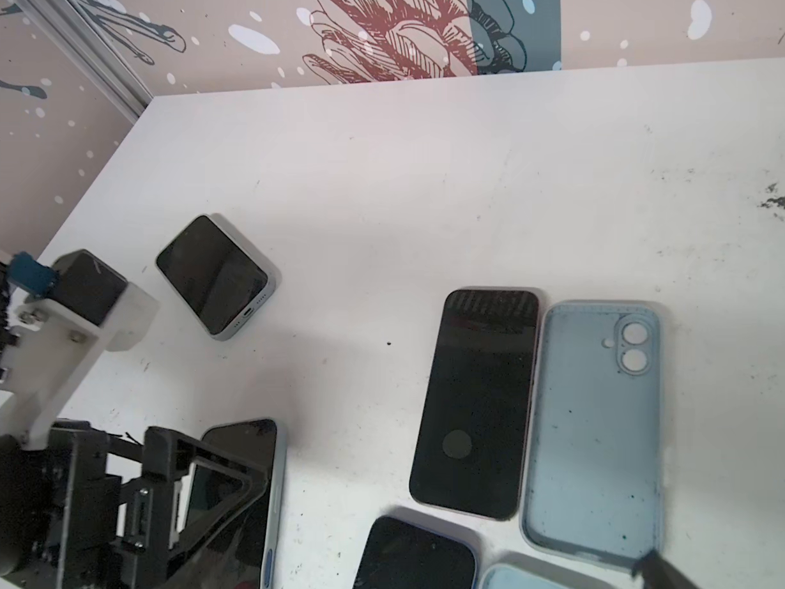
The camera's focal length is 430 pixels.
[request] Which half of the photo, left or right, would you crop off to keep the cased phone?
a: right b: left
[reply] a
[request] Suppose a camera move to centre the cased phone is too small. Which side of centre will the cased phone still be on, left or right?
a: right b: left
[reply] b
